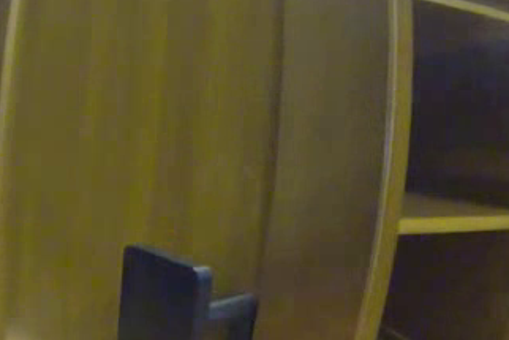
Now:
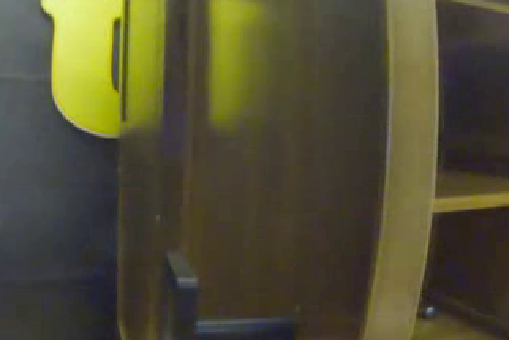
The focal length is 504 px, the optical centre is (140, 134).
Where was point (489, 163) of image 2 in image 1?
[439, 184]
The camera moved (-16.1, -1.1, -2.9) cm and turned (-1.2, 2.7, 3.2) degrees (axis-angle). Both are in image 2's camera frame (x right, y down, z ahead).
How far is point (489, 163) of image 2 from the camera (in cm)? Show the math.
Match in image 1: (439, 184)
Lens distortion: too large to triangulate
Depth ≈ 67.7 cm
